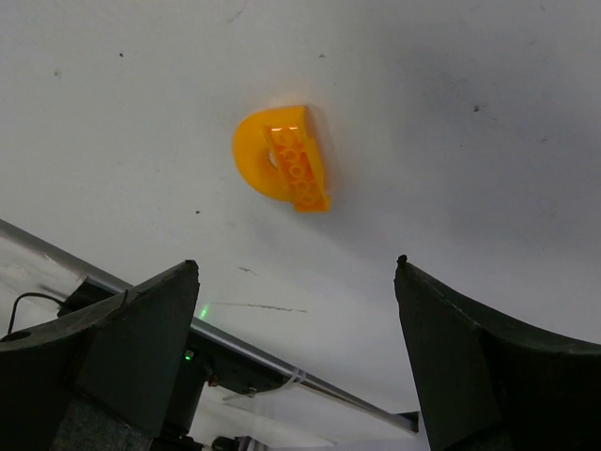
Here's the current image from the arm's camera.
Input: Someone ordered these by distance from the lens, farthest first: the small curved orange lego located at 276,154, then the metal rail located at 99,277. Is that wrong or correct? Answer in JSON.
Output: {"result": "wrong"}
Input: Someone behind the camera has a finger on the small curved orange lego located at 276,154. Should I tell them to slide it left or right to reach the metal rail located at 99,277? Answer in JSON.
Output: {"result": "left"}
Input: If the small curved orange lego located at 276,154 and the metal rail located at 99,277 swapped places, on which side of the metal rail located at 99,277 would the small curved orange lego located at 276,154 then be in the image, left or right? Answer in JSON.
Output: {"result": "left"}
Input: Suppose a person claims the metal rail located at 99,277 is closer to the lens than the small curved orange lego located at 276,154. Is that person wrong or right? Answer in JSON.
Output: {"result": "wrong"}
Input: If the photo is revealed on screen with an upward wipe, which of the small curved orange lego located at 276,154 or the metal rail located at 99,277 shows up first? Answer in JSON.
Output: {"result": "the metal rail"}
